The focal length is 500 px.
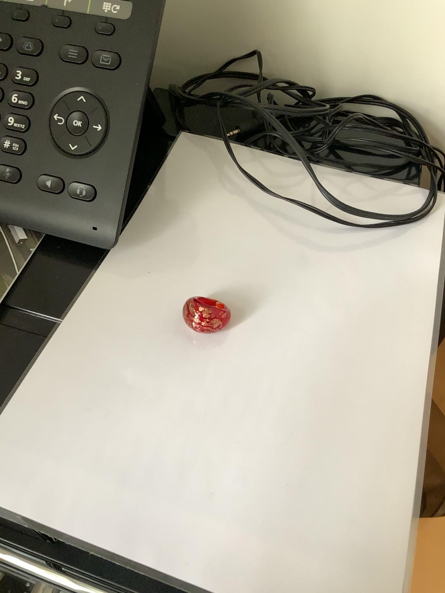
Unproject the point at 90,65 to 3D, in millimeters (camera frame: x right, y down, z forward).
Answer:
(-80, -138, 305)

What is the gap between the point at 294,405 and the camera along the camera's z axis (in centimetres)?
27

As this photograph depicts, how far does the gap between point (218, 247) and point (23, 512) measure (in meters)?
0.19

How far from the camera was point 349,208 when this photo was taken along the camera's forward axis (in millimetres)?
357

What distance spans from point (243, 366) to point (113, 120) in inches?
6.7

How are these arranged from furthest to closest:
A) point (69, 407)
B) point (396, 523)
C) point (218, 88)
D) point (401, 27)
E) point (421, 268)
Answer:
1. point (218, 88)
2. point (401, 27)
3. point (421, 268)
4. point (69, 407)
5. point (396, 523)

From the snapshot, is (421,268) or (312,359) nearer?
(312,359)

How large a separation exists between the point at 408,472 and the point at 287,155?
23cm

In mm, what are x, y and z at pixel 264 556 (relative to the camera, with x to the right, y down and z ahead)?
(19, 121, 226)

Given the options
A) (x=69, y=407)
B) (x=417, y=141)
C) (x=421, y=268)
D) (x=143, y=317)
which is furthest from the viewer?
(x=417, y=141)

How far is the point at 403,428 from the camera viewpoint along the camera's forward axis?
26cm

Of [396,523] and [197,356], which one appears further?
[197,356]

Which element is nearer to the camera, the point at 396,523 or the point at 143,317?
the point at 396,523

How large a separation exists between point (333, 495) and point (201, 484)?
6 centimetres

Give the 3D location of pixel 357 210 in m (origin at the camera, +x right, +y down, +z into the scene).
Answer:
(0.10, -0.06, 0.36)

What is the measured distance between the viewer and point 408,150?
0.39m

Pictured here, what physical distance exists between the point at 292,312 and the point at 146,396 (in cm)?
10

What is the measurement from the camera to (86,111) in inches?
12.2

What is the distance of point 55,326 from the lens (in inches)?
11.9

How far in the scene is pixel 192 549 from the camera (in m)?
0.23

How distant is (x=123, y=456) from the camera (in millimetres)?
249

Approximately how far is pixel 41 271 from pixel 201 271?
104 mm

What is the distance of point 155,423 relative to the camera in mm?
260
